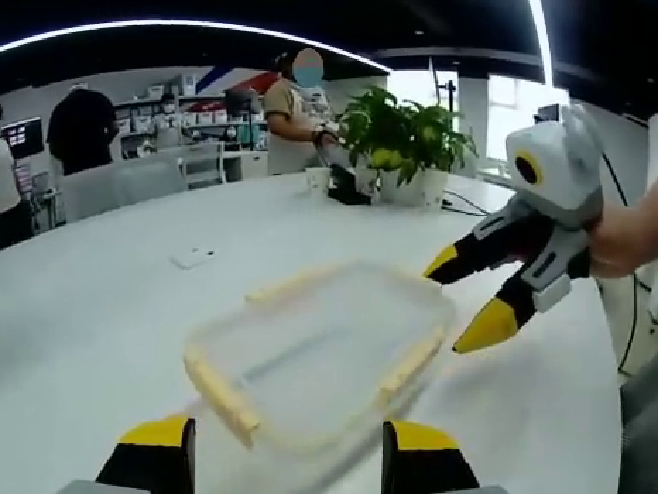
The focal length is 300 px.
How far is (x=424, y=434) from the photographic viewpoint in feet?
0.284

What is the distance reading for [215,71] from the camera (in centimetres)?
512.2

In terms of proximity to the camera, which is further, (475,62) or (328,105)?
(475,62)

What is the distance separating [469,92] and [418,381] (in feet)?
21.094

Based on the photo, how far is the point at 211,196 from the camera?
2.756 feet

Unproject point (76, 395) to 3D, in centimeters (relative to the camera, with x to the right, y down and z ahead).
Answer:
(-21.0, 12.0, 16.0)

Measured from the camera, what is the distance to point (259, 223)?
589 mm

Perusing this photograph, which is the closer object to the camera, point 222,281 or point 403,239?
point 222,281

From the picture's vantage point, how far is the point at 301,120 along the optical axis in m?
1.538

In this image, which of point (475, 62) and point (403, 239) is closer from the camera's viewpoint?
point (403, 239)

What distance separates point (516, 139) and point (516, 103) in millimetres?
6106

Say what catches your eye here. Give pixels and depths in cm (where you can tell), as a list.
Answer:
- round white table (55,346): 20.7 cm
- clear plastic container (316,354)

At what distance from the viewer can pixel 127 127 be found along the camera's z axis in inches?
165.22

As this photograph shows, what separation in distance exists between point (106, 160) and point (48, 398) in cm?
240.8

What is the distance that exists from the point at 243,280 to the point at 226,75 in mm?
6467

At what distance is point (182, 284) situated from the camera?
34.8 cm

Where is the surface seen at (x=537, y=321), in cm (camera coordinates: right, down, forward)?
(27.3, 8.3, 30.8)

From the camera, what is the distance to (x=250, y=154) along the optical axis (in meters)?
3.252
